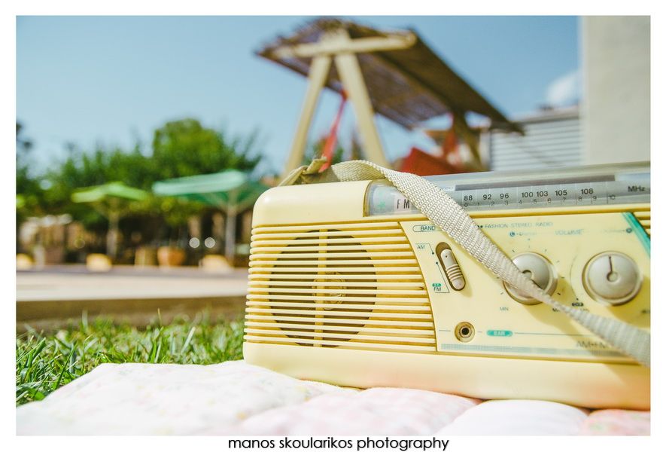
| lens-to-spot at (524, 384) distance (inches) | 16.2 |
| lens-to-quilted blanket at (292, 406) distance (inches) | 15.9 |
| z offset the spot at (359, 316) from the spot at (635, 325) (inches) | 2.6 |
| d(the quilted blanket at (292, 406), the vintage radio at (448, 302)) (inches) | 4.1 |
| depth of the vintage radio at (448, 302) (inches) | 16.9 |
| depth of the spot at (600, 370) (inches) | 15.5 |
